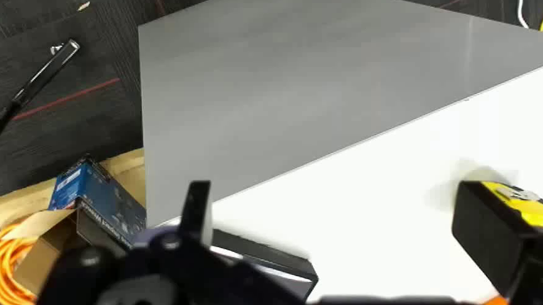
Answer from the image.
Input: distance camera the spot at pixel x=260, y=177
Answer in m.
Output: 0.406 meters
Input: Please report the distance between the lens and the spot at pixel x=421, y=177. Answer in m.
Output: 0.446 meters
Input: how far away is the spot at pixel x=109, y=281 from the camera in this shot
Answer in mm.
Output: 101 millimeters
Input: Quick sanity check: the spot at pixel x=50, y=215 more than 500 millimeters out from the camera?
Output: yes
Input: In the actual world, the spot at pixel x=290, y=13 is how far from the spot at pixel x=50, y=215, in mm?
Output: 647 millimeters
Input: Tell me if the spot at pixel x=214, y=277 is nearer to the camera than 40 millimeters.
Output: no
